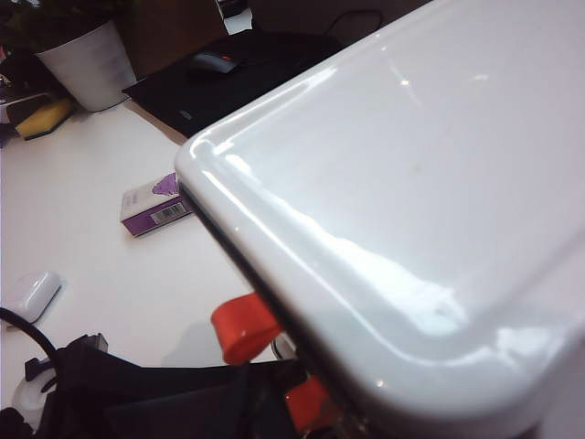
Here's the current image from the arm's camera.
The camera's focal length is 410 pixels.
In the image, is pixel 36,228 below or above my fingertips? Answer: above
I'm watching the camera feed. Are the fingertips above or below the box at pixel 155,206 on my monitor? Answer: below
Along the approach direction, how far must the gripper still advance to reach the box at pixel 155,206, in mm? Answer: ~282 millimetres
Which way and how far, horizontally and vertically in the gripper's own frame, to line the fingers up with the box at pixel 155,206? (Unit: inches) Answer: 5.2 inches to the left, then 4.6 inches down
